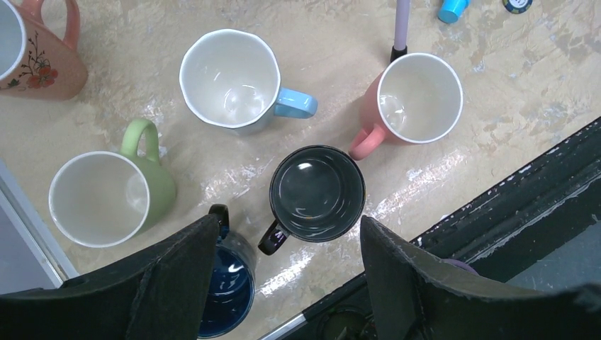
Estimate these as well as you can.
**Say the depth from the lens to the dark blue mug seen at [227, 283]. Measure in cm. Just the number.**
34.1

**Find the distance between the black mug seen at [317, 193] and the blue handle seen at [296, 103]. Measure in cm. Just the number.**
12.8

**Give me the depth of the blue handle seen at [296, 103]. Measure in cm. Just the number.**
26.6

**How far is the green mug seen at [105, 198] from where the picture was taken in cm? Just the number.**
31.0

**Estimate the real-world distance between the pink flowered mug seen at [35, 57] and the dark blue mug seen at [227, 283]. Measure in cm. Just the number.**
27.8

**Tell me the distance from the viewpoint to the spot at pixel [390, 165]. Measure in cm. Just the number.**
37.8

